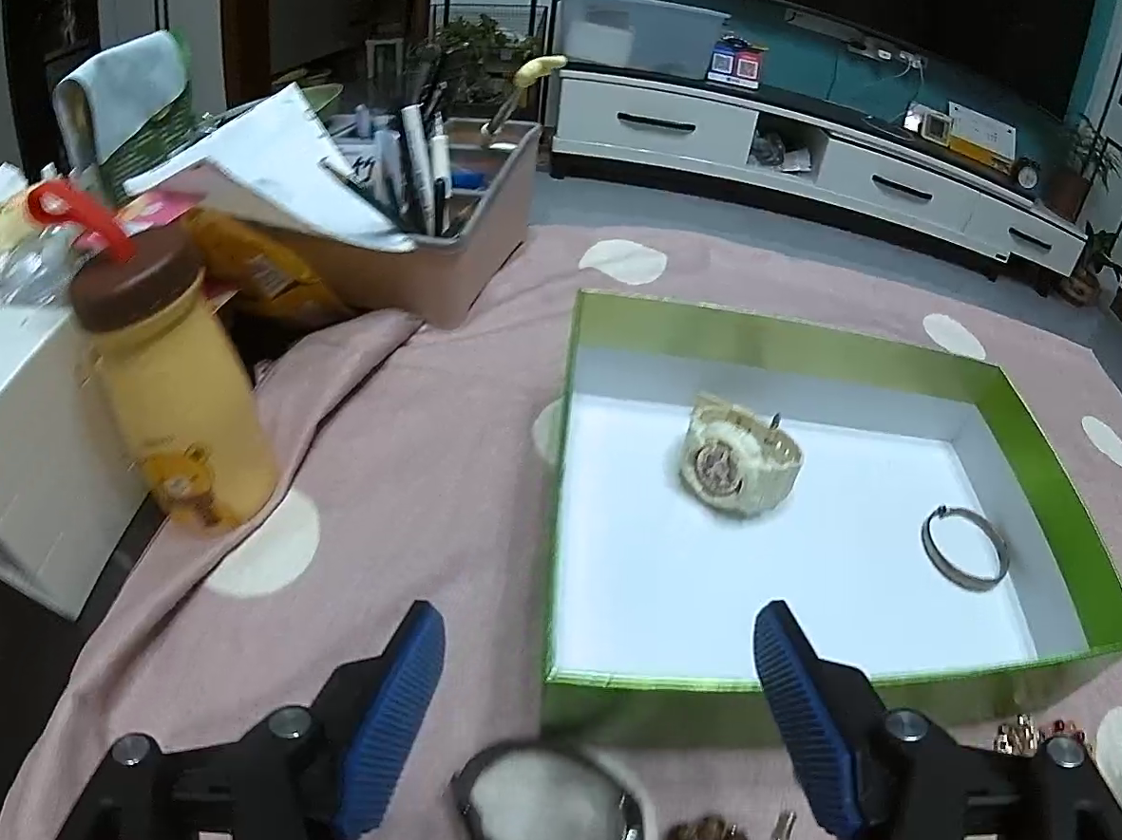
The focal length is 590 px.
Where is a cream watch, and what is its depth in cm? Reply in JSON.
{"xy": [741, 462], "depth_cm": 26.9}
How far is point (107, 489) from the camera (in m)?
0.219
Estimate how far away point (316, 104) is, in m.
0.364
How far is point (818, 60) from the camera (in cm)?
156.8
